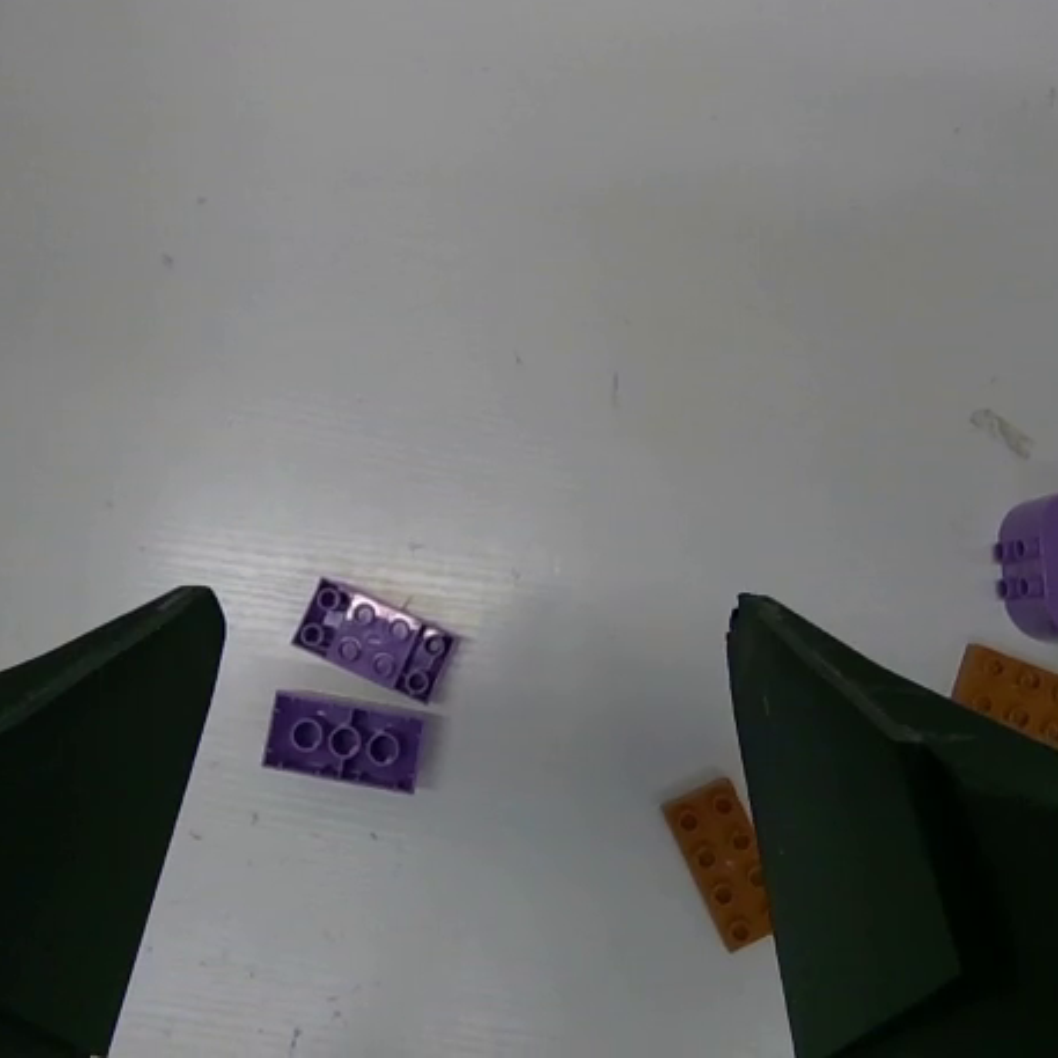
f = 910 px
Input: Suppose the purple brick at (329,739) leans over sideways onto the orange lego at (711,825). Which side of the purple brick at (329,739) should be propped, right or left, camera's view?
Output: right
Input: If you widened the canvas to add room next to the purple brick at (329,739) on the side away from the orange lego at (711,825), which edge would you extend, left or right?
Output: left
